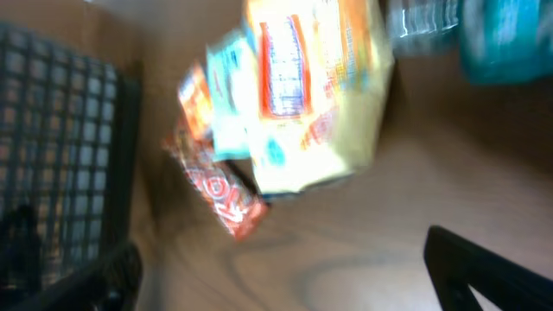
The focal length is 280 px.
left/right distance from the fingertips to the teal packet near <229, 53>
4.7 centimetres left
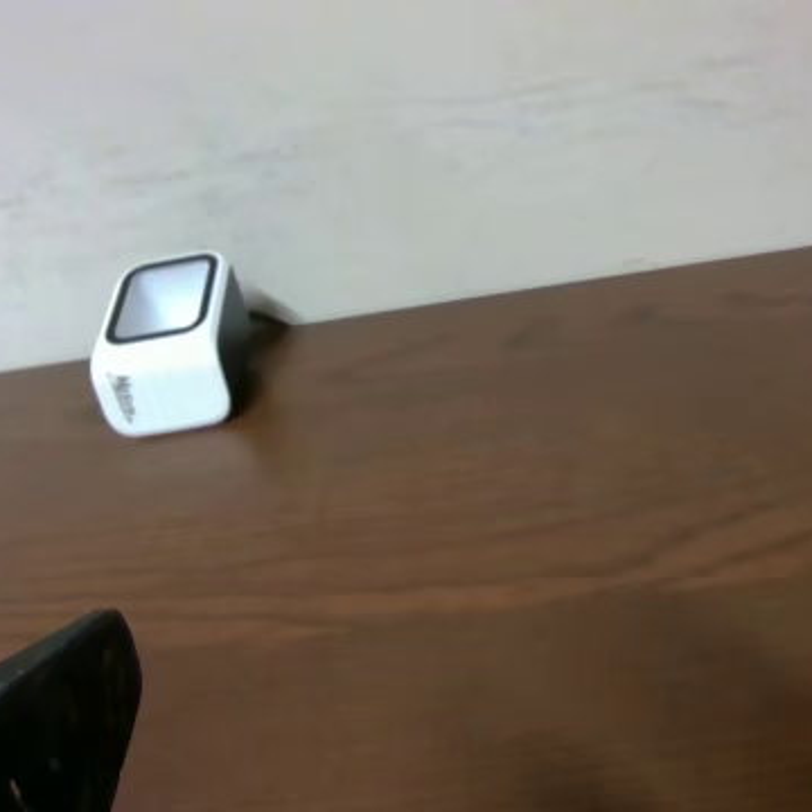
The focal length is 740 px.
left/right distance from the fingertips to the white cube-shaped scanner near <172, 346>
20.7 centimetres left
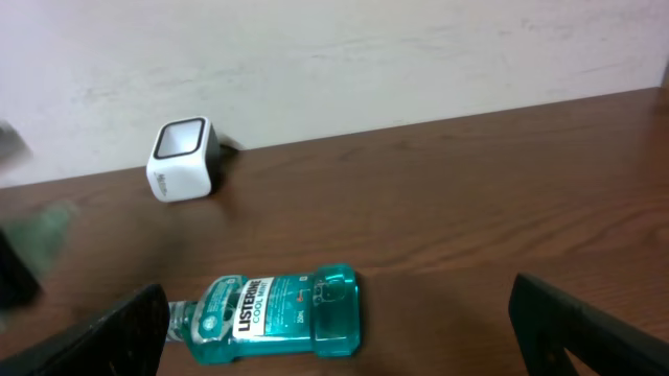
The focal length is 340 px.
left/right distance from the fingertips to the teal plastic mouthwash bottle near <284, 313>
3.5 centimetres left
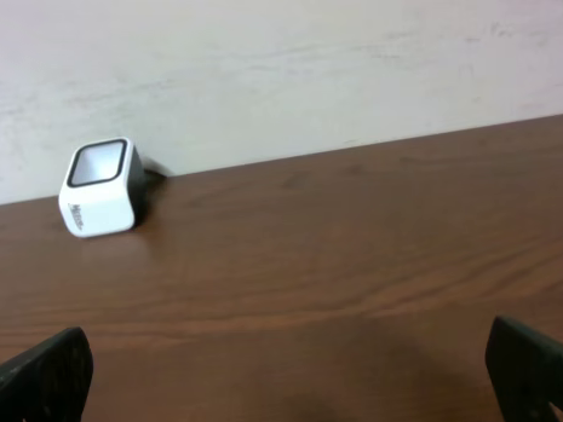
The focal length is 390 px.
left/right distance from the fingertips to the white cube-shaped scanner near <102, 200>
21.4 centimetres left
